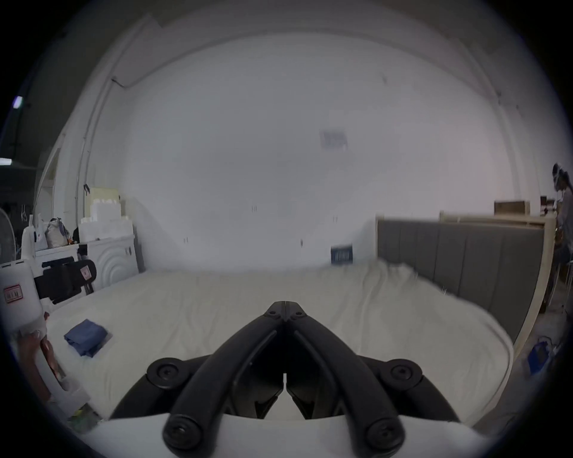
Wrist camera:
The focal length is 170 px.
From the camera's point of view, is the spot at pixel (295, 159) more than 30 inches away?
yep

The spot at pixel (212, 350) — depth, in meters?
around 0.392 meters

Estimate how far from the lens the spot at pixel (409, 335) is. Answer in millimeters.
around 347 millimeters

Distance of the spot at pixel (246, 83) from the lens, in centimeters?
around 119.3 centimeters

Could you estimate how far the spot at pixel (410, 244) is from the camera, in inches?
around 29.1 inches

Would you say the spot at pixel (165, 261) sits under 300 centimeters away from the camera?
yep

